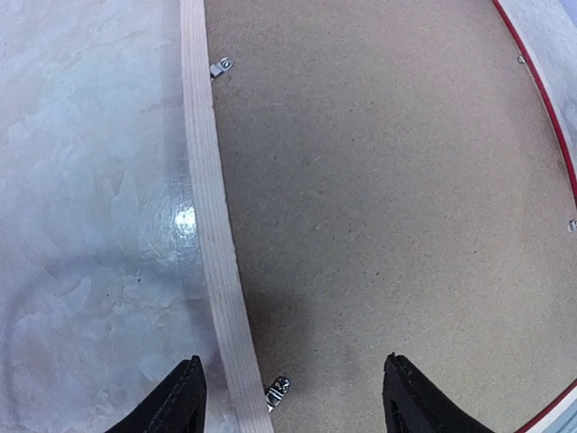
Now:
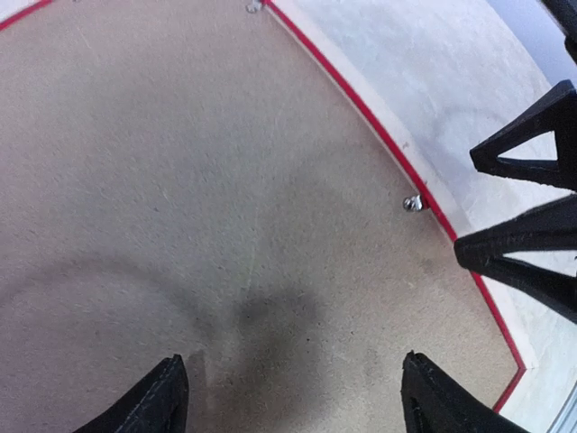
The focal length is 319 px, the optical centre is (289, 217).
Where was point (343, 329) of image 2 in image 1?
[497, 175]
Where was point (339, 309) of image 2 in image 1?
[496, 162]
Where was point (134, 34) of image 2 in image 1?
out of view
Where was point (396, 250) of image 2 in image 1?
[522, 146]
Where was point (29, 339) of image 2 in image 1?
[296, 107]
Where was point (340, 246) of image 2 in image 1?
[496, 128]
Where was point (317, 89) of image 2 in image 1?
[482, 42]
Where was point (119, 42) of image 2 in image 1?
out of view
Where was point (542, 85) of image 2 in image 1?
out of view
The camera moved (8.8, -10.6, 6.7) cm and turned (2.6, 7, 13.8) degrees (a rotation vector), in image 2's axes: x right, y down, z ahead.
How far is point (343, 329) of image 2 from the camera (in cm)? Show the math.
In image 1: (497, 175)
Lens distortion: too large to triangulate
Estimated depth ≈ 14.4 cm
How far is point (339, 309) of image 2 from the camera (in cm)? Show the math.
In image 1: (496, 162)
Lens distortion: too large to triangulate
Estimated depth ≈ 14.6 cm
